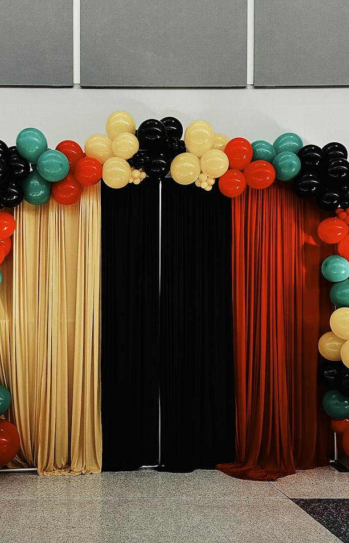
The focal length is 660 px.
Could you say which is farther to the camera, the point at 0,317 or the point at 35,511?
the point at 0,317

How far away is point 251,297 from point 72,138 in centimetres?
184

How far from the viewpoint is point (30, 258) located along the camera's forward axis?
453cm

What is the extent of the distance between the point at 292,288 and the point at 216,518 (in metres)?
1.66

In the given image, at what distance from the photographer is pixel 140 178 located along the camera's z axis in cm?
442

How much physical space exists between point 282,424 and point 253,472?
14.6 inches

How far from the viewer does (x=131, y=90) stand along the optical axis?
16.5 ft

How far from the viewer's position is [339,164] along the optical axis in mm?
4401

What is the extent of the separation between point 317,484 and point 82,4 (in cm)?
385

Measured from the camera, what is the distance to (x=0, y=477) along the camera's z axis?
4.43 meters

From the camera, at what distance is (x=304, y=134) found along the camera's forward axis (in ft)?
16.8

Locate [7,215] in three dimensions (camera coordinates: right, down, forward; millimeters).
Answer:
(-1119, -377, 4365)

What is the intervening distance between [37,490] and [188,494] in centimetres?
93

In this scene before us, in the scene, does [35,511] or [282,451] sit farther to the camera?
[282,451]

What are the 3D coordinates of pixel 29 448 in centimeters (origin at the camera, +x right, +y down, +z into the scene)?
(-99, 121, 459)

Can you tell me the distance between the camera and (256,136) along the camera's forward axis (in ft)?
16.7

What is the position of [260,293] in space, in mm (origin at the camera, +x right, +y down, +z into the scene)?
(598, 153, 4640)

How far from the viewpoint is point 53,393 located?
179 inches

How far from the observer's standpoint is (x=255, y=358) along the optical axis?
4669 millimetres

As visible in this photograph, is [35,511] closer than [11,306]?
Yes

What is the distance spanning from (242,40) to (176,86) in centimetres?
64
